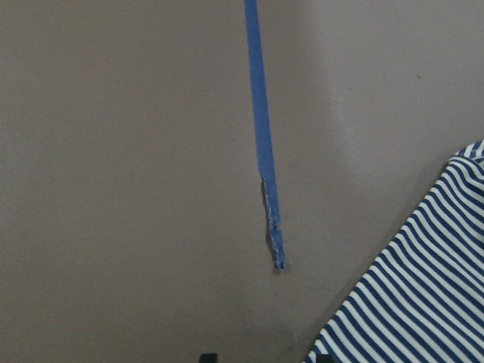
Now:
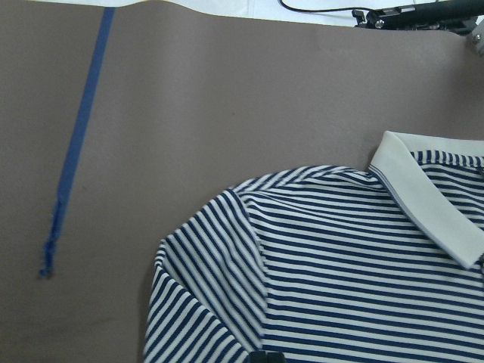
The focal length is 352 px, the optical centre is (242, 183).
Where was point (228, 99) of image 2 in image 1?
[412, 59]
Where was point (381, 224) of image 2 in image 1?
out of view
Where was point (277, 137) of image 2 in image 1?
[481, 96]
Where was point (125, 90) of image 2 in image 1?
[298, 56]
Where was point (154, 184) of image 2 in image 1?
[367, 155]
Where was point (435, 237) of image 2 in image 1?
out of view
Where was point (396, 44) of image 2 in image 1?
out of view
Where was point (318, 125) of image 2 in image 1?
out of view
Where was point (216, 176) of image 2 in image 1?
[432, 143]
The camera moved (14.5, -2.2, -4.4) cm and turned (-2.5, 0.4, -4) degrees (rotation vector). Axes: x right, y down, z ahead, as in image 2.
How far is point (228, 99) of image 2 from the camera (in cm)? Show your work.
Match in image 1: (412, 59)
Lens distortion: small
With the camera's turn undone = (412, 59) rotated by (2.5, -0.4, 4) degrees = (420, 54)
Disparity in x = 420 - 228 = 192 px
Pixels from centre = 420 - 242 = 178 px
Depth = (focal length * move right - pixels from centre * move ahead) / disparity = (352 * 14.5 - 178 * (-4.4)) / 192 = (5104 - (-783.2)) / 192 = 5887.2 / 192 = 30.7 cm
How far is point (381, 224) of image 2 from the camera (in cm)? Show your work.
Match in image 1: out of view, so can't triangulate
Depth by eye: about 26.6 cm
